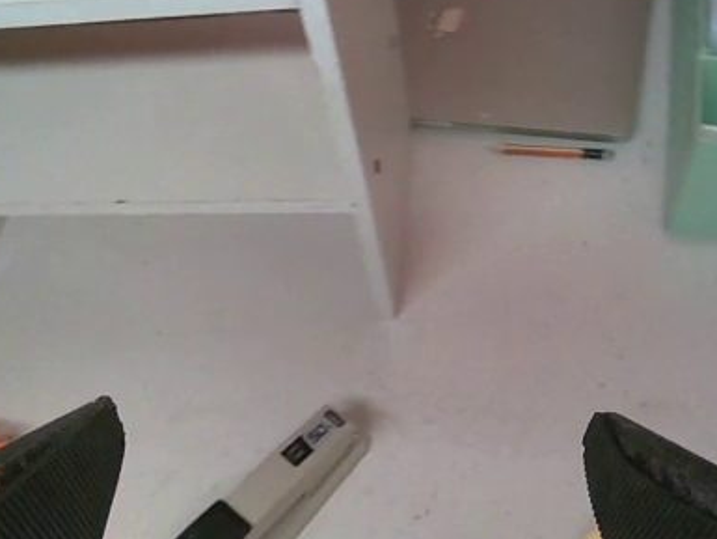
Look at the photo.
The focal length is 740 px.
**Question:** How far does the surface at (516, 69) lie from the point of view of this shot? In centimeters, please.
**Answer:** I'd estimate 56.9 cm.

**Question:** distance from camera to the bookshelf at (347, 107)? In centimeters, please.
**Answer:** Around 32.7 cm.

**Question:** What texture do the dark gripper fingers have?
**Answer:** Fine ridges

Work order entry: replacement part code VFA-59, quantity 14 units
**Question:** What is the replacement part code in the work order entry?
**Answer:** The replacement part code is VFA-59.

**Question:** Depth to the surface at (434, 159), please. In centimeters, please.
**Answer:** The depth is 54.6 cm.

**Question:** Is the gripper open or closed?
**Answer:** The gripper is open.

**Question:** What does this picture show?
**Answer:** A robot gripper's view of a pale surface with a white shelf unit, a grey stapler-like object, a pencil, a flat greyish-brown panel and part of a green object.

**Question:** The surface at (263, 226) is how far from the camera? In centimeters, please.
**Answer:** Its depth is about 53.8 cm.

